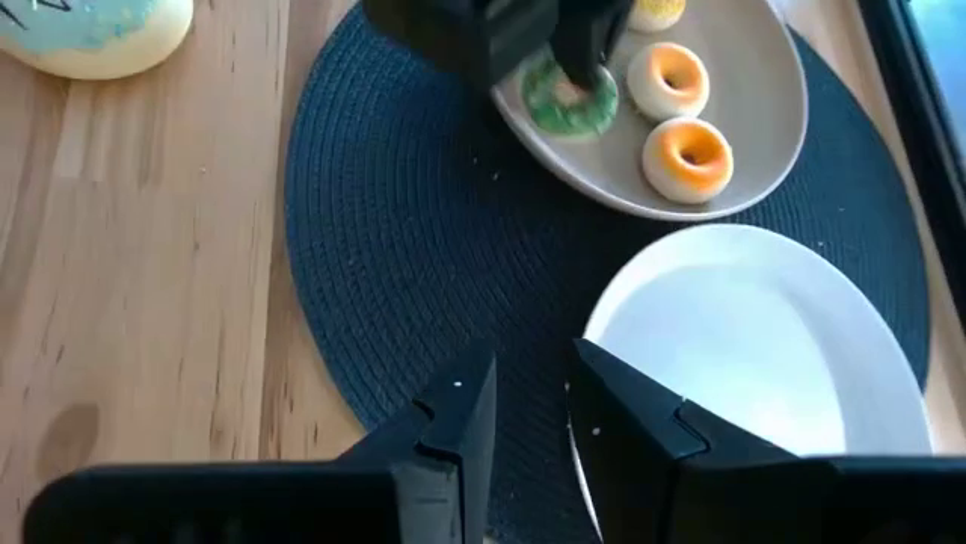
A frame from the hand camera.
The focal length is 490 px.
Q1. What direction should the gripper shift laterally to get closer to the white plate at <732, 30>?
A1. right

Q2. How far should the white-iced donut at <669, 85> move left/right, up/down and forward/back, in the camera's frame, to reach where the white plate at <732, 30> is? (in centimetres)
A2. 5 centimetres right, 4 centimetres up, 2 centimetres forward

